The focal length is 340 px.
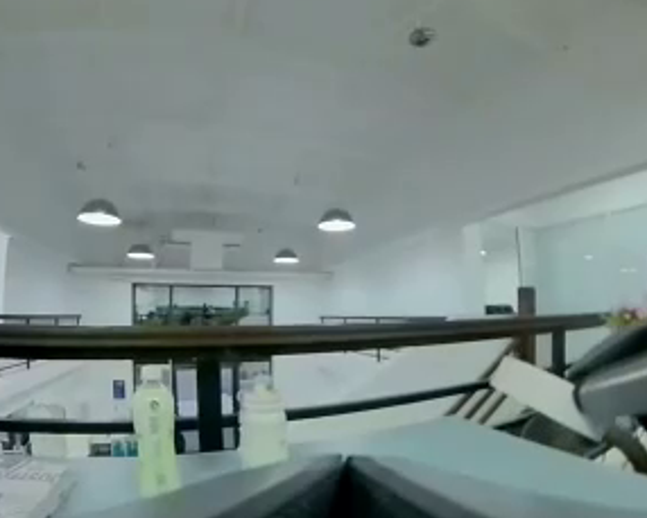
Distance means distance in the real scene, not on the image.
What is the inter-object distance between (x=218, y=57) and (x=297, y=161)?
2.419 meters

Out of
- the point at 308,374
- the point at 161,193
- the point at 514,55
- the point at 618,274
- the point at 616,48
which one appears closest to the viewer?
the point at 616,48

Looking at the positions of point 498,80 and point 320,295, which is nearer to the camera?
point 498,80

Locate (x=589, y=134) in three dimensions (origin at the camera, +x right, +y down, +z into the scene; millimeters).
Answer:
(2675, -1327, 2851)

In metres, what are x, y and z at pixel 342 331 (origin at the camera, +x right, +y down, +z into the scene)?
(0.051, 0.192, 0.888)

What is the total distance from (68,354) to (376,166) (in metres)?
5.686

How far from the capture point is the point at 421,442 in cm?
74.5

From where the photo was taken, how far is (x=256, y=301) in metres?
7.360

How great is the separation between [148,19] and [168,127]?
187.8cm

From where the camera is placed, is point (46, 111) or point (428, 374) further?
point (46, 111)

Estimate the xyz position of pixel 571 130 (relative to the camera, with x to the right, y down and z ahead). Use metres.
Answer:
(2.583, -1.416, 3.022)

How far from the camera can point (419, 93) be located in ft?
13.017

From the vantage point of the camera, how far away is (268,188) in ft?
21.307

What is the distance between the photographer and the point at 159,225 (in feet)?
23.652

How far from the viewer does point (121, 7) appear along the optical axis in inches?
99.72

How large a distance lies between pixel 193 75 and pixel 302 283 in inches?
190.65

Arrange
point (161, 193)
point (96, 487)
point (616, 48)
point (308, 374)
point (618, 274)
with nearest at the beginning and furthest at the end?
point (96, 487) < point (616, 48) < point (618, 274) < point (161, 193) < point (308, 374)

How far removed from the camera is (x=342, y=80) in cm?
378.8

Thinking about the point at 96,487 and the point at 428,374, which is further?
the point at 428,374

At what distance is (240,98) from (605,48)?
406.4cm

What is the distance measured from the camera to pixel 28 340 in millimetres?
625

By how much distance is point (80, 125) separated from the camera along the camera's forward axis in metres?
4.044

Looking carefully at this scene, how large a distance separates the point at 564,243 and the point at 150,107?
6.273 meters
